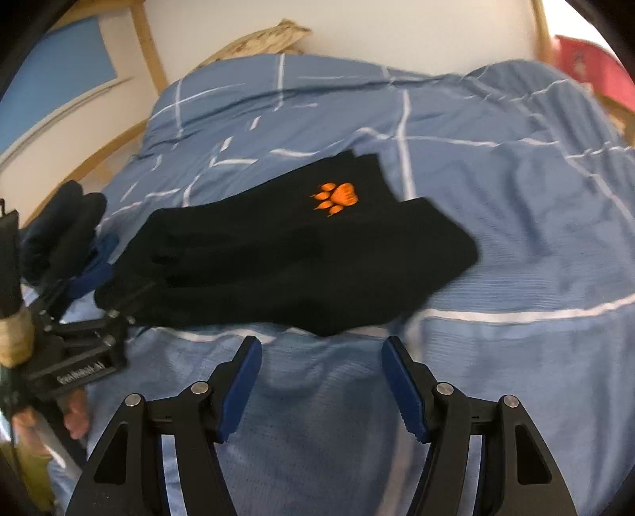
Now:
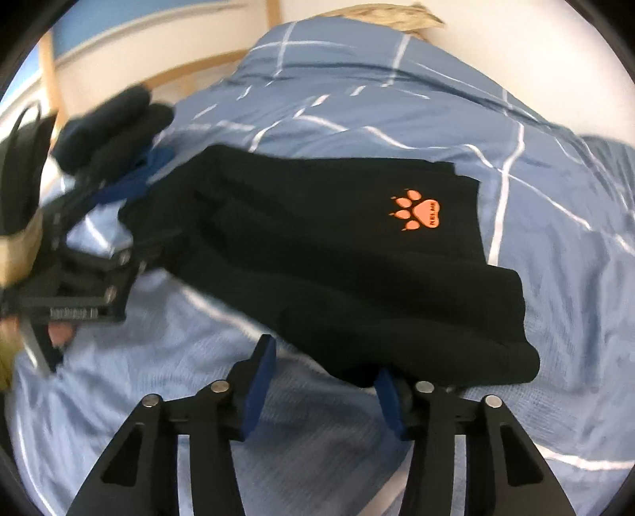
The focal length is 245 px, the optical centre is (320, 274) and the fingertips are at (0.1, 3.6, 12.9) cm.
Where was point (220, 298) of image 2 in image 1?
[210, 324]
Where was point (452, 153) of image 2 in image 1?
[349, 141]
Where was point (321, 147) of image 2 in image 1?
[241, 182]
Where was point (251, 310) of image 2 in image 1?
[233, 318]
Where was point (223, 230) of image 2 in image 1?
[188, 273]
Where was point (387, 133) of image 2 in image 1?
[291, 148]
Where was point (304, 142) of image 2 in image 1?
[226, 183]
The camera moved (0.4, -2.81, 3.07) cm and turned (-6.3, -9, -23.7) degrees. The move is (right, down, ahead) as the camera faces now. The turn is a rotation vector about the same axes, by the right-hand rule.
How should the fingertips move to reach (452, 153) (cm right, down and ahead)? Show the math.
In image 1: (349, 141)
Lens distortion: too large to triangulate
Estimated depth ≈ 22.6 cm
Right of the camera ≈ 15.1 cm
Down from the camera ≈ -13.9 cm
From the fingertips = (right, down, depth) − fingertips = (15.1, -13.9, 22.6) − (0.1, 3.6, 12.9) = (15.0, -17.5, 9.7) cm
Is that point where the fingertips would close? no
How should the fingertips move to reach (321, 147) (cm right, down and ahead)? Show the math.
In image 1: (241, 182)
Lens distortion: too large to triangulate
Estimated depth ≈ 26.5 cm
Right of the camera ≈ 0.1 cm
Down from the camera ≈ -15.1 cm
From the fingertips = (right, down, depth) − fingertips = (0.1, -15.1, 26.5) − (0.1, 3.6, 12.9) = (0.0, -18.7, 13.6) cm
Is that point where the fingertips would close? no
